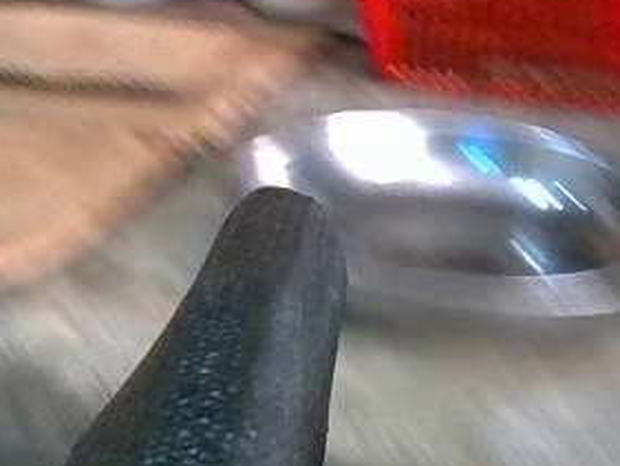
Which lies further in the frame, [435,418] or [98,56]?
[98,56]

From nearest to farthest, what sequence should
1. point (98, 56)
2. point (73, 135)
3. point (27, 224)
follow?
1. point (27, 224)
2. point (73, 135)
3. point (98, 56)

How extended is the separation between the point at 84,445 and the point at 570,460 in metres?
0.184

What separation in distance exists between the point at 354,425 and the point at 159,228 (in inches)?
5.25

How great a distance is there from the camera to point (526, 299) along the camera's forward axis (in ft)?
0.809

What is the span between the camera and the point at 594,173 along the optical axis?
0.342 meters

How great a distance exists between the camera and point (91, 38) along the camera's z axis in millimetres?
541

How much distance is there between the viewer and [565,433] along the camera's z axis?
0.237 metres

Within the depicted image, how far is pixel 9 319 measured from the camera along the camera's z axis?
0.912 ft

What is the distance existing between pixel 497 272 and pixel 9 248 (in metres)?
0.161

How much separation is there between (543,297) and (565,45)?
0.978ft

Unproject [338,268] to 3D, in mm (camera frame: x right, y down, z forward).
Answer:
(3, 4, 101)

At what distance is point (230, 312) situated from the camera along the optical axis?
7.5cm

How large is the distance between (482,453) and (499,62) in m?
0.337

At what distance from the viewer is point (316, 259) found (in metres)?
0.091

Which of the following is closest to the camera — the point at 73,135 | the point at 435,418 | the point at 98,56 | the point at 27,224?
the point at 435,418

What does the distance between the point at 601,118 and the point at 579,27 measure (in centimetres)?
5.4

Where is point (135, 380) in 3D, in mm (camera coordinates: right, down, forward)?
(-13, 11, 71)

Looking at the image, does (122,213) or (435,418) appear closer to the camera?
(435,418)

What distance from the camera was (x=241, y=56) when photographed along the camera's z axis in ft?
1.788

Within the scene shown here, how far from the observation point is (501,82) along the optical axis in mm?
524

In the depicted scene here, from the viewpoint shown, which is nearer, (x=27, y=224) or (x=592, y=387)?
(x=592, y=387)

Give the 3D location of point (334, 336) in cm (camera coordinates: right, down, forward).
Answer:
(0.3, 1.1, 9.4)
